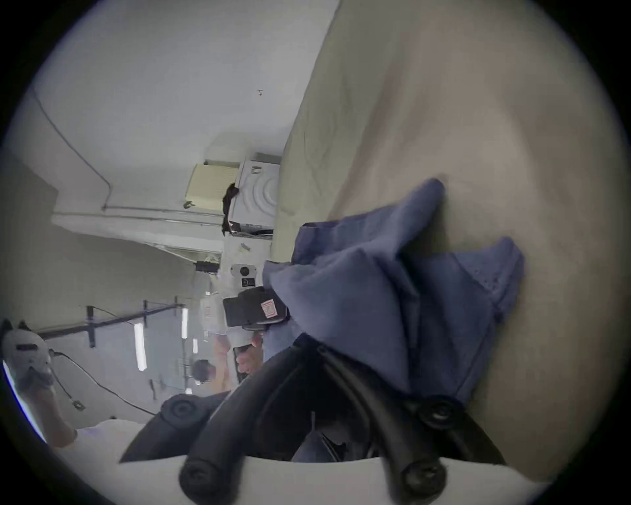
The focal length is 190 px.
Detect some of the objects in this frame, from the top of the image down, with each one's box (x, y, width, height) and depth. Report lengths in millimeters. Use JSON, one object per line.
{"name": "white washing machine", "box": [228, 160, 52, 73], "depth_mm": 1288}
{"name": "yellow box", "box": [185, 164, 54, 48], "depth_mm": 1412}

